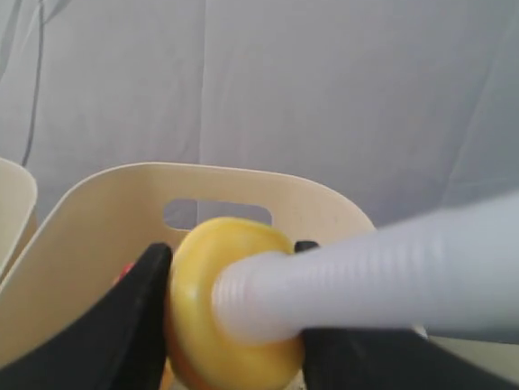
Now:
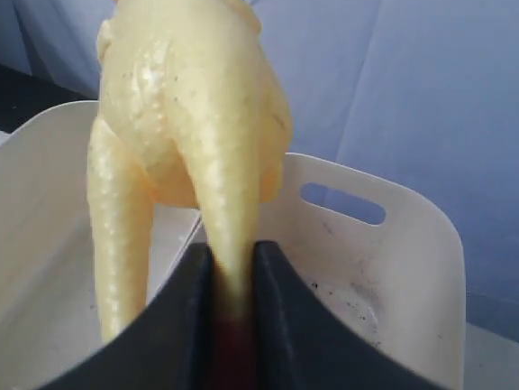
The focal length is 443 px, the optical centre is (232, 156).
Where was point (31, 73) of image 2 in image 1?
out of view
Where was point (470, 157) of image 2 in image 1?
[334, 149]
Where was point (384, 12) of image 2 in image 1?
[213, 0]
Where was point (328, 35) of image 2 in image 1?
[158, 38]
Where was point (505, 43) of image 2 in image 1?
[340, 15]
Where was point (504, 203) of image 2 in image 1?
[376, 193]
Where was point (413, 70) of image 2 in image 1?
[257, 63]
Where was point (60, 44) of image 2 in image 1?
out of view
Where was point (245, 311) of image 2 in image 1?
moved
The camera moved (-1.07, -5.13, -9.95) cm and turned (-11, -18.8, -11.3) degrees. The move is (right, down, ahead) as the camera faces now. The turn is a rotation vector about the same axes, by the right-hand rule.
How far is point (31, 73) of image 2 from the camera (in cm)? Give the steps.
Same point in image 1: out of view, so can't triangulate
Estimated depth ≈ 104.3 cm
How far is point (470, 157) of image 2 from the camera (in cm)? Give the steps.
Same point in image 1: (334, 149)
Lens distortion: small
With the camera's turn undone = (334, 149) rotated by (11, 18.8, 11.3) degrees = (518, 95)
Shift in y = 95 - 157 = -62 px
Pixels from centre = 95 - 156 = -61 px
Depth = (focal length × move down - pixels from centre × move ahead) / shift = (443 × (-5.13) - (-61) × (-9.95)) / (-62) = (-2272.59 - 606.95) / (-62) = -2879.54 / (-62) = 46.4 cm
